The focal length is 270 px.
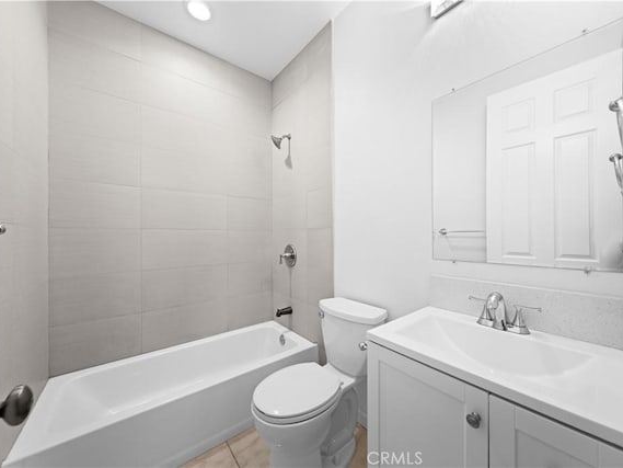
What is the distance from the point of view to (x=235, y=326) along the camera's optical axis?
7.37 ft

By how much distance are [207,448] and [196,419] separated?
20 cm

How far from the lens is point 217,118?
2.15 meters

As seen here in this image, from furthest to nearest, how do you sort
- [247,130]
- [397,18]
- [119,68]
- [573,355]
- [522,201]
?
[247,130] > [119,68] > [397,18] > [522,201] > [573,355]

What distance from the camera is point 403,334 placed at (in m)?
0.97

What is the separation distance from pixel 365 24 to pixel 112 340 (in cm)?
247

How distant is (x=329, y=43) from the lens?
71.5 inches

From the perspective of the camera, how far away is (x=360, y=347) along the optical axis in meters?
1.36

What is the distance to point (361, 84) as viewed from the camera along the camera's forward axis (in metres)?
1.58

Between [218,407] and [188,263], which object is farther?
[188,263]

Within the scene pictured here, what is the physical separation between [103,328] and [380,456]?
1.73m

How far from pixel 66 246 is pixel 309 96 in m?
1.81

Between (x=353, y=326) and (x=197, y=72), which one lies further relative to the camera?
(x=197, y=72)

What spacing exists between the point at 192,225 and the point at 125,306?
66 cm

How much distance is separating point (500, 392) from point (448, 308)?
0.54 metres

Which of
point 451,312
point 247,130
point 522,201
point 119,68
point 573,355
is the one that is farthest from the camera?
point 247,130

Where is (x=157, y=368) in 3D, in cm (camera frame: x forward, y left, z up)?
(185, 103, -90)

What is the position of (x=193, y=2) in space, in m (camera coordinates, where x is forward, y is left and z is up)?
(1.67, 0.71, 1.41)

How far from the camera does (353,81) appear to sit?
64.5 inches

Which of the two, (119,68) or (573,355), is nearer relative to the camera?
(573,355)

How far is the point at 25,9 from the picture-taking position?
4.12 feet

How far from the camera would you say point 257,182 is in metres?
2.37

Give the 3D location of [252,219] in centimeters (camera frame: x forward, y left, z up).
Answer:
(234, 50, 12)
